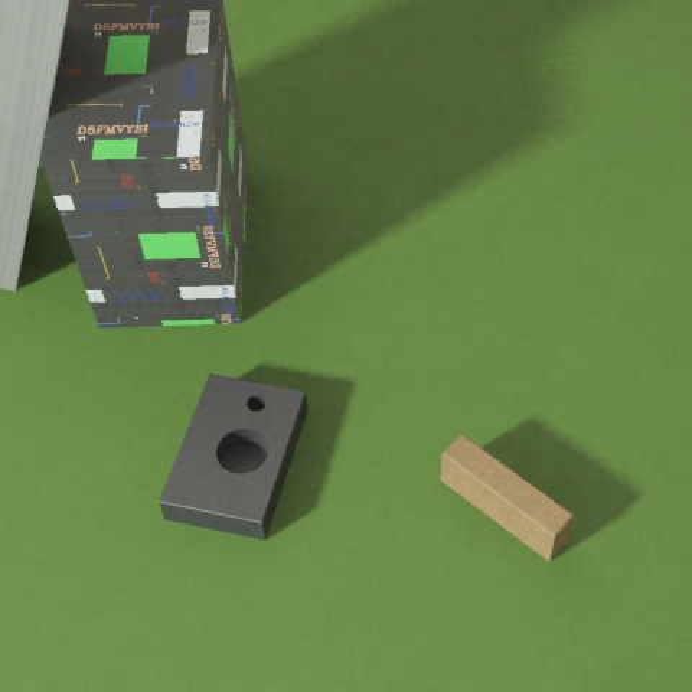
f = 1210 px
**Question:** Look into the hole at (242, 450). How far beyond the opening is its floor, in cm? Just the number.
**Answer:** 1.5

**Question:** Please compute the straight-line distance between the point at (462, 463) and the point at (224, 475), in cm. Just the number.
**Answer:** 10.8

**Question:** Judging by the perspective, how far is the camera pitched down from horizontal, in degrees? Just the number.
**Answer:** 55

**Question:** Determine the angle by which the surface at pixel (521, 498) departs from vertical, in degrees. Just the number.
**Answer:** 89

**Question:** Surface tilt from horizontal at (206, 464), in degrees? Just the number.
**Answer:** 0

